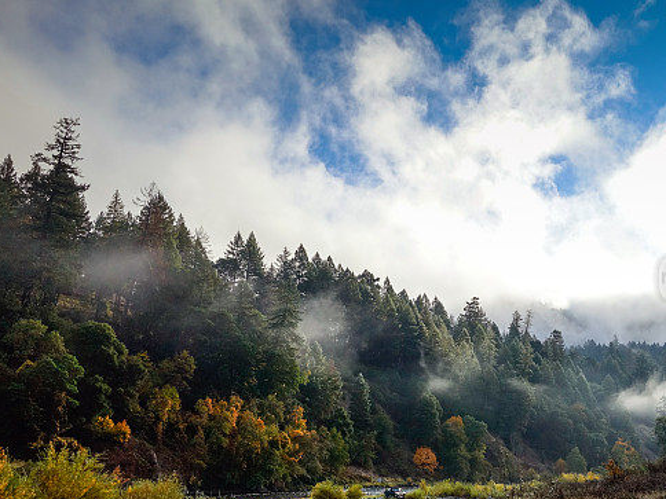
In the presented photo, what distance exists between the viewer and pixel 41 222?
63109 millimetres

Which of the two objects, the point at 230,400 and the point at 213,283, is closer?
the point at 230,400

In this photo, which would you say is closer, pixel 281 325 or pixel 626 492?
pixel 626 492

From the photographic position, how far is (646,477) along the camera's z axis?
24.8 metres

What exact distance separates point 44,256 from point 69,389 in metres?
19.9

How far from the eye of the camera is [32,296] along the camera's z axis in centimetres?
5803

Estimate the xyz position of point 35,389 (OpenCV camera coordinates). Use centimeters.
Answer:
(-2343, 1150, 4461)

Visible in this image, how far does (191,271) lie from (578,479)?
55.1 m

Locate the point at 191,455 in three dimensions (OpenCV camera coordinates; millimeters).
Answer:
(-13149, 20035, 50525)

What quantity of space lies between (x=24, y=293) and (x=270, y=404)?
28072 mm

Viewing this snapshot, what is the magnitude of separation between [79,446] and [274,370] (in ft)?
80.5

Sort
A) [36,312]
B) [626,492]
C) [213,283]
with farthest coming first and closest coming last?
1. [213,283]
2. [36,312]
3. [626,492]

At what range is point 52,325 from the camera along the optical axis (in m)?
55.4

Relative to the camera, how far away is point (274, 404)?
203 feet

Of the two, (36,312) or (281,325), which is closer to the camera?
(36,312)

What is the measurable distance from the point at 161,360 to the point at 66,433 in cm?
1613

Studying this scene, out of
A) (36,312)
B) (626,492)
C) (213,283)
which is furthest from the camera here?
(213,283)

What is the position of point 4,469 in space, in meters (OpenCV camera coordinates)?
(-8.70, 6.03, 15.02)

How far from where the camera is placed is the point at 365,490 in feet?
177

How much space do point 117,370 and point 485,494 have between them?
3699cm

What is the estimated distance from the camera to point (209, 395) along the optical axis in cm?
6163

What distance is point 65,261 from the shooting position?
61013 millimetres

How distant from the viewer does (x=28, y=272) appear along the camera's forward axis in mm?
58658
